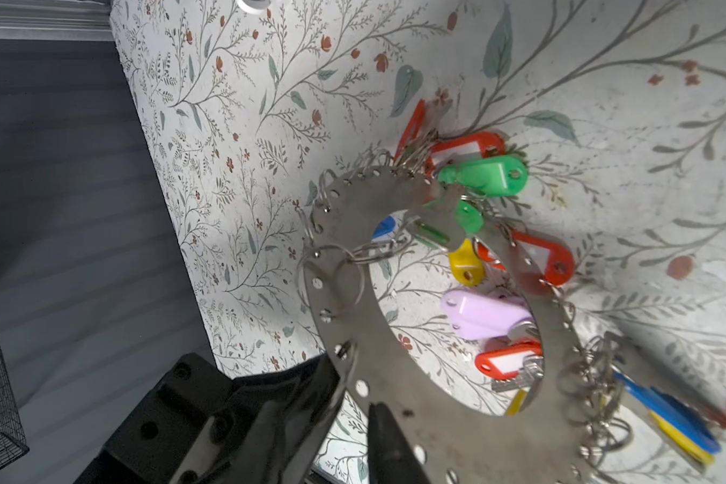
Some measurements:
Would tapping the green tag at (496, 176) from the right move it closer to the middle of the image? -> yes
To find the green tag at (496, 176) in a copy of this photo flipped top-to-bottom, should you look on the right or left? -> right
